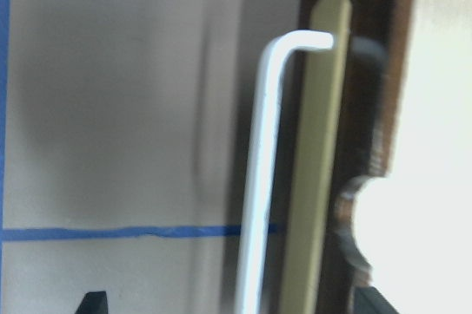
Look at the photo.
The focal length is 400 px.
Prompt: tool tip to the white handle at [263, 196], distance please
Response: 60 mm

